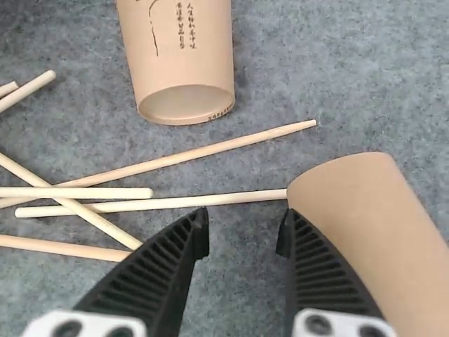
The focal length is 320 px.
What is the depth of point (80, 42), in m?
0.209
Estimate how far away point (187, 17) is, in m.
0.152
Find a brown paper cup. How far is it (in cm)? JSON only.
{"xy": [178, 40], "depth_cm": 15.0}
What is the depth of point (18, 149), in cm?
18.7
